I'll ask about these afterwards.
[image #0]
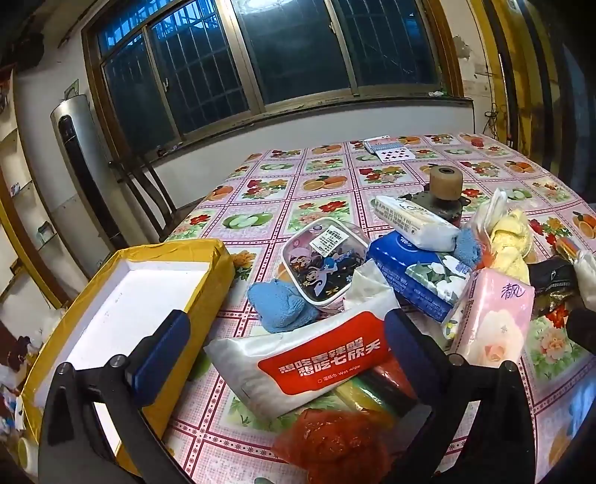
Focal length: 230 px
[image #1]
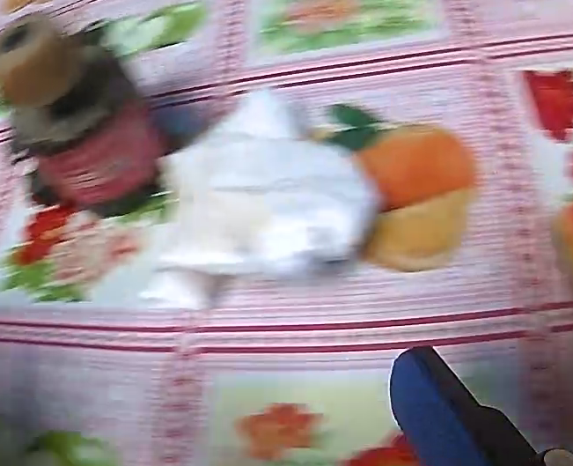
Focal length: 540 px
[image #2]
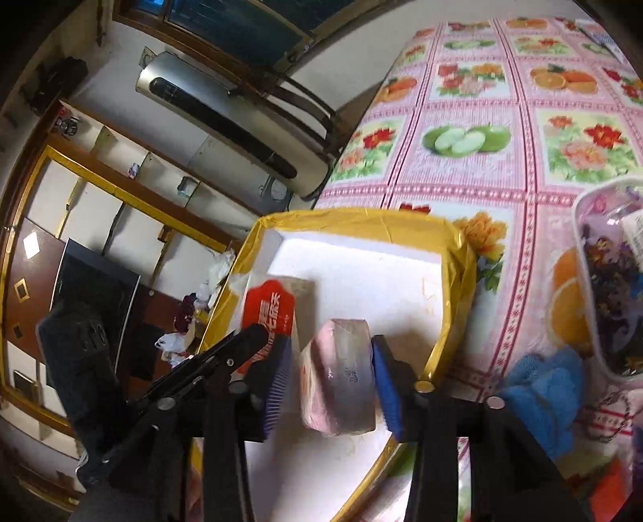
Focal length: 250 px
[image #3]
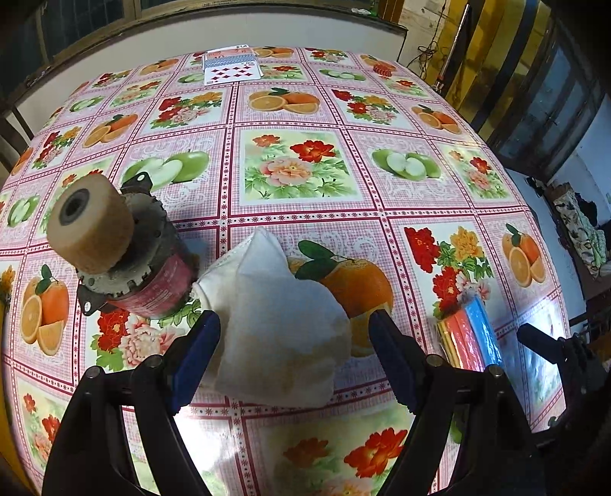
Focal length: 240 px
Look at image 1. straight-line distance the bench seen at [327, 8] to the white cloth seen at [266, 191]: 14.1 centimetres
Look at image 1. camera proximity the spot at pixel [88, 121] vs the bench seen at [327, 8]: the spot at pixel [88, 121]
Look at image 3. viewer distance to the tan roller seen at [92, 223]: 5.2 centimetres
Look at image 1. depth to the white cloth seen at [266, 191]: 17.7 centimetres
